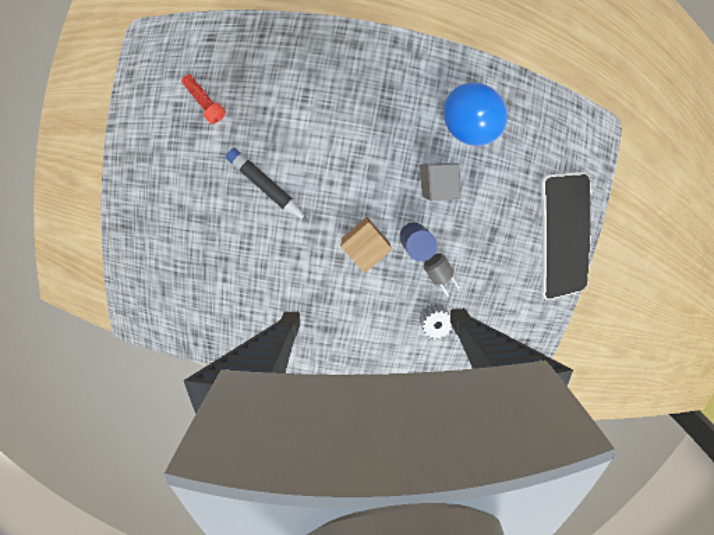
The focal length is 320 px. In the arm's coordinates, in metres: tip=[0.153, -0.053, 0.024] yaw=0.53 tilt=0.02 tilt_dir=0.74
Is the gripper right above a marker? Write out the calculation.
Marker: at (264, 183)
Going straight down, the gripper lands at: (366, 262)
Error right in the picture ≈ -0.091 m
Error up in the picture ≈ 0.071 m
Picture right, in the arm's axes = (cos(yaw), sin(yaw)) = (cos(0.53), sin(0.53)) = (0.863, 0.506)
Picture up, in the arm's axes = (-sin(yaw), cos(yaw)) = (-0.506, 0.863)
Move = error right · picture right + error up · picture up = -0.091 · (0.863, 0.506) + 0.071 · (-0.506, 0.863) = (-0.114, 0.015) m
Target = tip + move = (0.153, -0.053) + (-0.114, 0.015) = (0.039, -0.038) m
Length of the move = √((-0.114)² + 0.015²) = 0.115 m
Lined up (within 0.02 m)? 0.115 ≥ 0.02, so no
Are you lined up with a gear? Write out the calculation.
Gear: at (435, 315)
Going straight down, the gripper lands at: (366, 262)
Error right in the picture ≈ 0.068 m
Error up in the picture ≈ -0.060 m
Picture right, in the arm's axes = (cos(yaw), sin(yaw)) = (cos(0.53), sin(0.53)) = (0.863, 0.506)
Picture up, in the arm's axes = (-sin(yaw), cos(yaw)) = (-0.506, 0.863)
Move = error right · picture right + error up · picture up = 0.068 · (0.863, 0.506) + (-0.060) · (-0.506, 0.863) = (0.089, -0.017) m
Target = tip + move = (0.153, -0.053) + (0.089, -0.017) = (0.242, -0.070) m
Length of the move = √(0.089² + (-0.017)²) = 0.091 m
Lined up (within 0.02 m)? 0.091 ≥ 0.02, so no
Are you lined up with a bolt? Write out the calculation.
Bolt: at (204, 99)
Going straight down, the gripper lands at: (366, 262)
Error right in the picture ≈ -0.147 m
Error up in the picture ≈ 0.155 m
Picture right, in the arm's axes = (cos(yaw), sin(yaw)) = (cos(0.53), sin(0.53)) = (0.863, 0.506)
Picture up, in the arm's axes = (-sin(yaw), cos(yaw)) = (-0.506, 0.863)
Move = error right · picture right + error up · picture up = -0.147 · (0.863, 0.506) + 0.155 · (-0.506, 0.863) = (-0.205, 0.059) m
Target = tip + move = (0.153, -0.053) + (-0.205, 0.059) = (-0.052, 0.006) m
Length of the move = √((-0.205)² + 0.059²) = 0.213 m
Lined up (within 0.02 m)? 0.213 ≥ 0.02, so no
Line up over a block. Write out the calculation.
Block: at (366, 244)
Going straight down, the gripper lands at: (366, 262)
Error right in the picture ≈ -0.001 m
Error up in the picture ≈ 0.017 m
Picture right, in the arm's axes = (cos(yaw), sin(yaw)) = (cos(0.53), sin(0.53)) = (0.863, 0.506)
Picture up, in the arm's axes = (-sin(yaw), cos(yaw)) = (-0.506, 0.863)
Move = error right · picture right + error up · picture up = -0.001 · (0.863, 0.506) + 0.017 · (-0.506, 0.863) = (-0.009, 0.014) m
Target = tip + move = (0.153, -0.053) + (-0.009, 0.014) = (0.144, -0.039) m
Length of the move = √((-0.009)² + 0.014²) = 0.017 m
Lined up to begin with (within 0.02 m)? 0.017 < 0.02, so yes
